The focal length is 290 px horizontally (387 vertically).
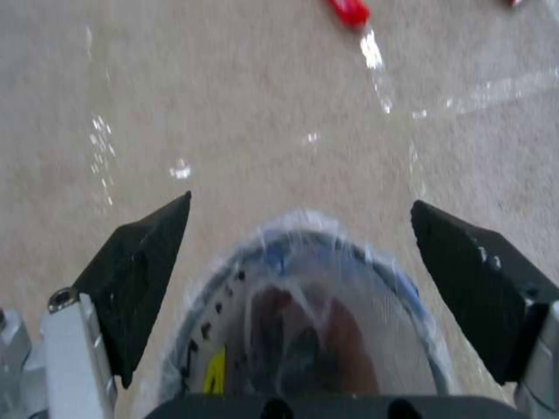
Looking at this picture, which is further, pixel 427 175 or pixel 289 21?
pixel 289 21

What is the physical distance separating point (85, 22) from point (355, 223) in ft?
2.223

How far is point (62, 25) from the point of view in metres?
0.622

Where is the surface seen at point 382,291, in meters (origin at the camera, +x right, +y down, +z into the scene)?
(0.092, 0.057, 0.251)

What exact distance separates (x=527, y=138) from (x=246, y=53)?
65.7 centimetres

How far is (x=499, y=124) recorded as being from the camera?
0.643 meters

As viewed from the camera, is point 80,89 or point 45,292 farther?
point 80,89

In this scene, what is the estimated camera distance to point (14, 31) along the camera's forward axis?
2.003 feet

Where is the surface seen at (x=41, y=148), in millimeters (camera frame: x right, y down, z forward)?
(-458, -82, 539)

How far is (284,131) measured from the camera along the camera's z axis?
1.954 ft

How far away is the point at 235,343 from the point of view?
33.7cm

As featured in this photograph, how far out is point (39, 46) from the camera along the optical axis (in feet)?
1.979

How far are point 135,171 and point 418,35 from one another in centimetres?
69.4

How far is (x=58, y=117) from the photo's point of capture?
0.561 m

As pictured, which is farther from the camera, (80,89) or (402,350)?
(80,89)

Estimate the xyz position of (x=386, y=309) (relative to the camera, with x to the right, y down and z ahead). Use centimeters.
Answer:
(9.7, 7.1, 25.5)

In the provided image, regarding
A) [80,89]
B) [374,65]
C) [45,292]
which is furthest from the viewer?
[374,65]

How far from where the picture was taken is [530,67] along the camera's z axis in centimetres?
69.8

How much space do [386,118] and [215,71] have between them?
1.259ft

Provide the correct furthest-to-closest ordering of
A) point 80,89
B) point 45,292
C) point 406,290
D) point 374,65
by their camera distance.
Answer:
point 374,65, point 80,89, point 45,292, point 406,290

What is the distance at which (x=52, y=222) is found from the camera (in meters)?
0.498

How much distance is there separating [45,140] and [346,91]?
2.035ft

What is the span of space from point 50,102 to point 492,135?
94.8 centimetres
